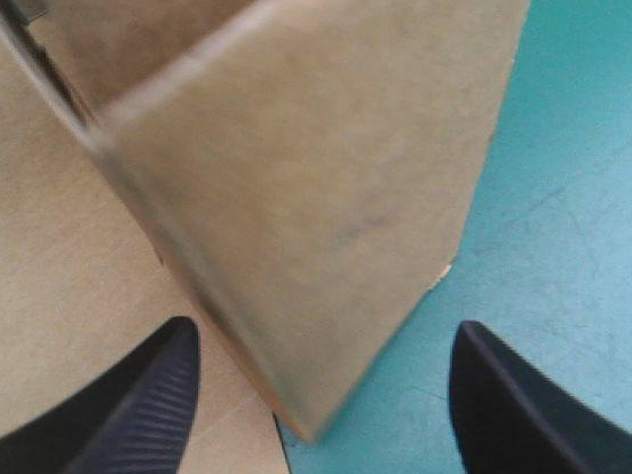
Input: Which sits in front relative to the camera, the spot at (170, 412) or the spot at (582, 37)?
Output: spot at (170, 412)
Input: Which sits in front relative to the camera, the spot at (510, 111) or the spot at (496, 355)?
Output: spot at (496, 355)
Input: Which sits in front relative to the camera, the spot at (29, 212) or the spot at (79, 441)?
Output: spot at (79, 441)
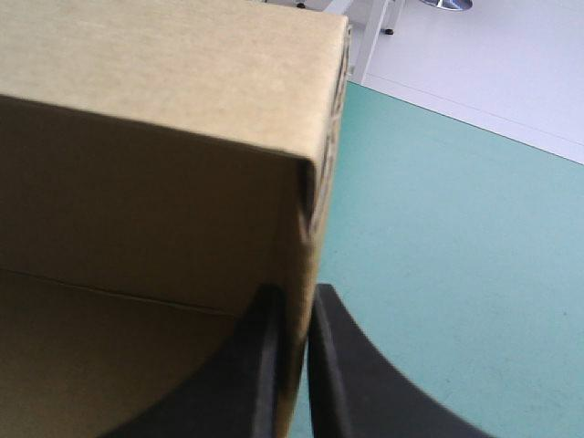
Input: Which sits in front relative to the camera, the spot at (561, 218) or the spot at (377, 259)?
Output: spot at (377, 259)
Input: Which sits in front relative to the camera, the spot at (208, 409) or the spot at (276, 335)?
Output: spot at (208, 409)
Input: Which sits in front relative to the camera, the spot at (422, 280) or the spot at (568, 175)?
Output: spot at (422, 280)
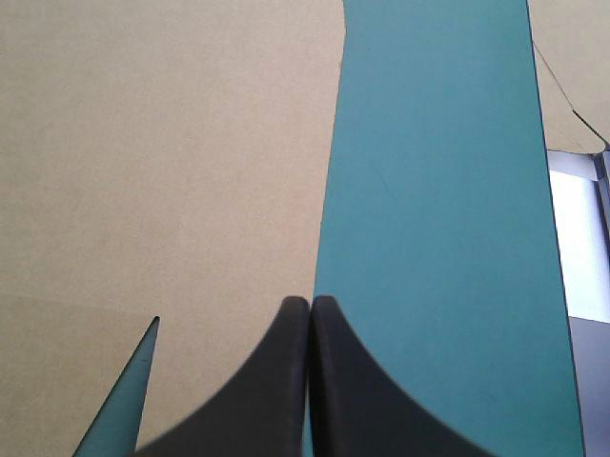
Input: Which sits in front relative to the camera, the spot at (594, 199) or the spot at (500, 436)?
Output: spot at (500, 436)
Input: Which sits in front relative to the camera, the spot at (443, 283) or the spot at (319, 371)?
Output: spot at (319, 371)
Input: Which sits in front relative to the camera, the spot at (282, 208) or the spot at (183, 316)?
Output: spot at (183, 316)
